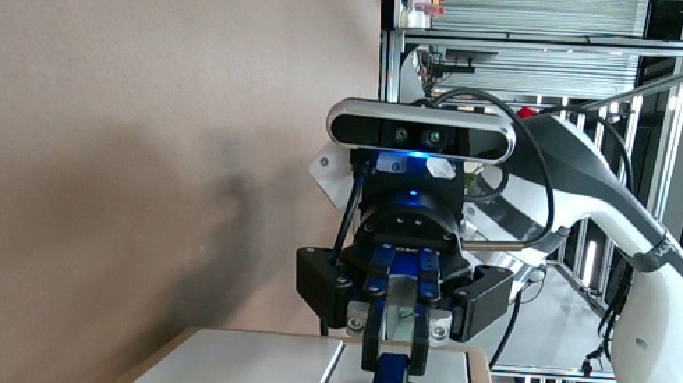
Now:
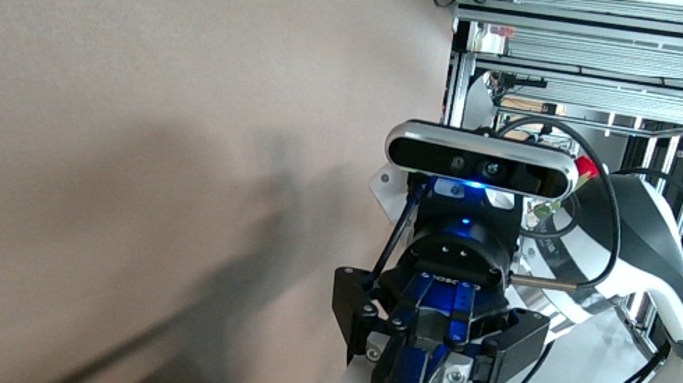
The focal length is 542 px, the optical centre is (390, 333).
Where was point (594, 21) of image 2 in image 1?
out of view
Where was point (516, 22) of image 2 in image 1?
out of view
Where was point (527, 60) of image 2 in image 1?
[455, 31]
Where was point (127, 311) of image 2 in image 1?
[74, 163]
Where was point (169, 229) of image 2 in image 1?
[112, 82]
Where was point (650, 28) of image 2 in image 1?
out of view
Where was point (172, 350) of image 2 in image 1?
[130, 233]
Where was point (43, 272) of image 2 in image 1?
out of view
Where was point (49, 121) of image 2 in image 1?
out of view
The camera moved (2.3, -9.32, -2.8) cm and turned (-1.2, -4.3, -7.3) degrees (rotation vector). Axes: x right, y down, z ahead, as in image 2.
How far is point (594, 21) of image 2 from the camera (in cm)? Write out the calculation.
Same point in image 1: out of view, so can't triangulate
Depth by eye ≈ 108.9 cm
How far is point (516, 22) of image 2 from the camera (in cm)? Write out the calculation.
Same point in image 1: out of view, so can't triangulate
Depth by eye ≈ 111.6 cm
